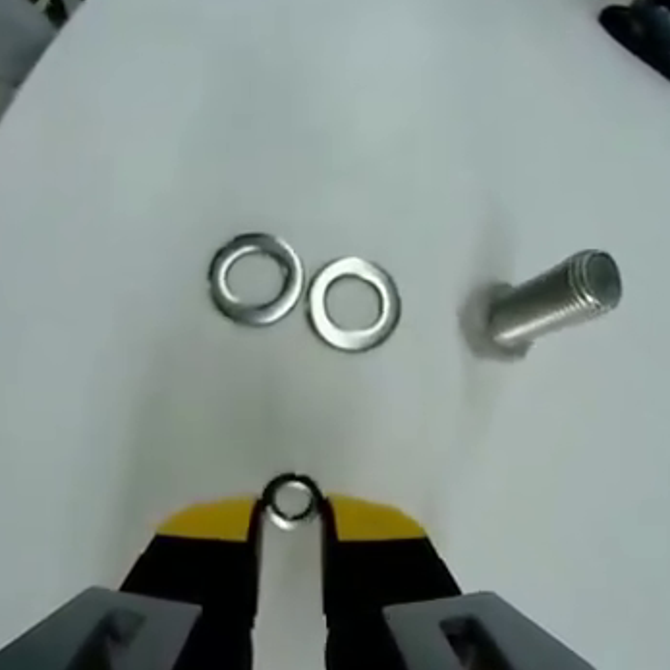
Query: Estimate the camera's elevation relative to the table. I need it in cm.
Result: About 14.5 cm
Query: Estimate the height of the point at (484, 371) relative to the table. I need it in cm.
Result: About 0.0 cm
